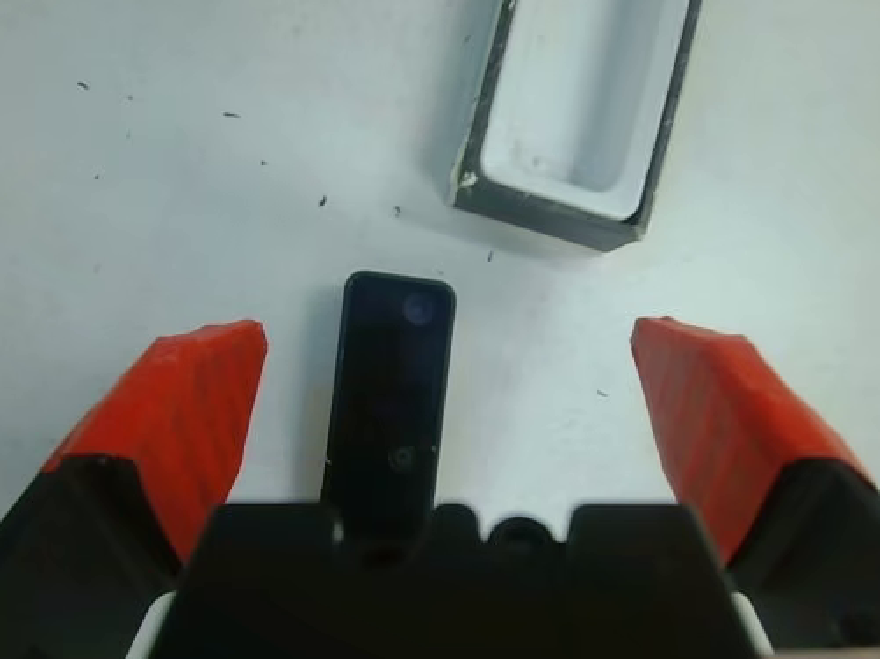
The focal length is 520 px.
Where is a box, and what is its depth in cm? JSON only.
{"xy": [587, 79], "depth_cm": 14.5}
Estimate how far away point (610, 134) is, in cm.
14.2
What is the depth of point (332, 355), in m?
0.14
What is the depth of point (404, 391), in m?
0.13
